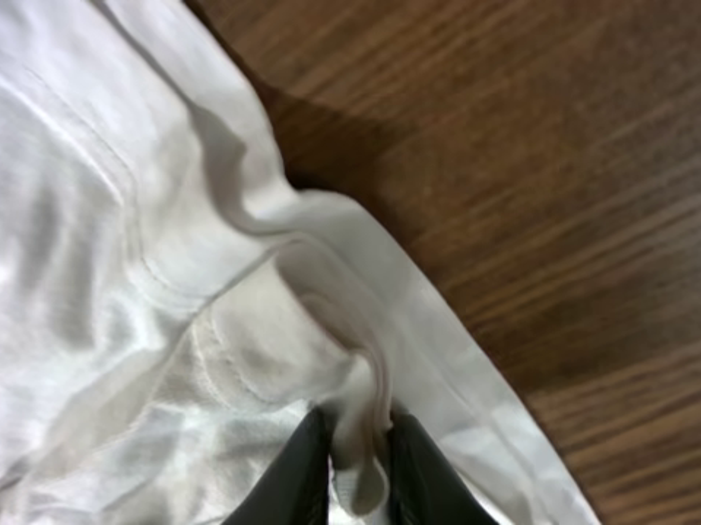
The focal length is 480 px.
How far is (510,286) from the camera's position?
8.6cm

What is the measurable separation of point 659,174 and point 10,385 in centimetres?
14.8

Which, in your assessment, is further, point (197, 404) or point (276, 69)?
point (197, 404)

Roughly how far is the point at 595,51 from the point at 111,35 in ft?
0.273

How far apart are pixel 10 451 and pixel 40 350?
3.6cm

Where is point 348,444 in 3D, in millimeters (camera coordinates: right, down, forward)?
(0, 36, 95)

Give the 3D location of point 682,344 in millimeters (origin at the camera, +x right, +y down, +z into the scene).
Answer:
(60, 15, 82)

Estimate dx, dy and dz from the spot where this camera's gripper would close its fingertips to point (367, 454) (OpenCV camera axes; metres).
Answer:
(0.000, 0.004, 0.000)

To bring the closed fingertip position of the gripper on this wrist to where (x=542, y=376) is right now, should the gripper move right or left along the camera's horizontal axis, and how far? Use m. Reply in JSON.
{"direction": "right", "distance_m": 0.034}

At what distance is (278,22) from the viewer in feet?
0.263

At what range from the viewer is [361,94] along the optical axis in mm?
81

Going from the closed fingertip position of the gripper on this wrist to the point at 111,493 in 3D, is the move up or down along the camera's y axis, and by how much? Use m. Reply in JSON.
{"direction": "down", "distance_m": 0.024}

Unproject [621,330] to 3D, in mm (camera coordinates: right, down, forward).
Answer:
(49, 12, 84)

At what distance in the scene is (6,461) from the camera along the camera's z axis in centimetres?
12.9

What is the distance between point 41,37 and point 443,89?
7.6cm

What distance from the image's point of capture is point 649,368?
0.085 metres

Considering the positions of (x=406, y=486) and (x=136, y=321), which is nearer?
(x=406, y=486)

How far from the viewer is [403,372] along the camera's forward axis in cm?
9.5

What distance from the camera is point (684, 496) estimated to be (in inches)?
3.62

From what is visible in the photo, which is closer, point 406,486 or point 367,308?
point 406,486

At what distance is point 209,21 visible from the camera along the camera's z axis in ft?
0.272

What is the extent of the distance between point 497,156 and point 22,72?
0.092 m

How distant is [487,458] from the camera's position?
0.097m

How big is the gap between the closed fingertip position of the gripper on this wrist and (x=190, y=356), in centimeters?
4.1

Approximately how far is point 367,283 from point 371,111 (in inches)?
1.26
